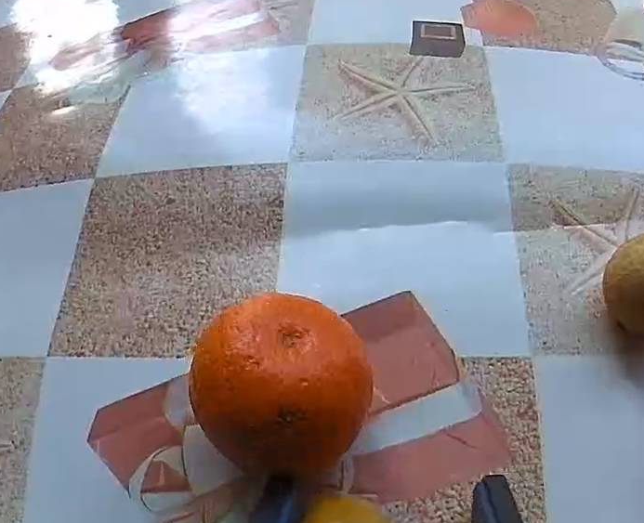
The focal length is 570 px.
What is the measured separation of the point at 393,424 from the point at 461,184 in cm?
7.5

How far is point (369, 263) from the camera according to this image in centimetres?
15.4

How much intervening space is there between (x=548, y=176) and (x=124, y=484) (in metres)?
0.148

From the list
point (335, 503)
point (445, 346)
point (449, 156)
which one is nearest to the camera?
point (335, 503)

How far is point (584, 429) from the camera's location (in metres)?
0.123

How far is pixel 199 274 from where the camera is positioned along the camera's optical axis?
0.158 metres

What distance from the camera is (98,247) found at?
167 millimetres

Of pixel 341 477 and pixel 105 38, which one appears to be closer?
pixel 341 477

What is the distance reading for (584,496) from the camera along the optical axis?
0.115 m

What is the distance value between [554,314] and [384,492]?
6.4 centimetres

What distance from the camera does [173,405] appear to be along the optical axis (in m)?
0.138

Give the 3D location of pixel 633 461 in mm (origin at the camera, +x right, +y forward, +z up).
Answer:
(75, 117, -47)

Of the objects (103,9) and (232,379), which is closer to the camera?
(232,379)

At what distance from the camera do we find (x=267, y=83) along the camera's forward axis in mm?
198

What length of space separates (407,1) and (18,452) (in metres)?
0.215

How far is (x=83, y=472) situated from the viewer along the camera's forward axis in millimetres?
130

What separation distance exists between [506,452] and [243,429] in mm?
62

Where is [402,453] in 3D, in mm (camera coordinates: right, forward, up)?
(18, 126, -44)

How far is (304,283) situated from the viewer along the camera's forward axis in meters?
0.153

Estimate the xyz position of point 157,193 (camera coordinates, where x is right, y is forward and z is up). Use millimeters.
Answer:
(-52, 175, 22)

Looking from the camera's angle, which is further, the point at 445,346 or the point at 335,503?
the point at 445,346

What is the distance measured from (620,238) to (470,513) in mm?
92

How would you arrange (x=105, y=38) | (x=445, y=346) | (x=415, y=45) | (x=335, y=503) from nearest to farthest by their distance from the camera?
(x=335, y=503)
(x=445, y=346)
(x=415, y=45)
(x=105, y=38)
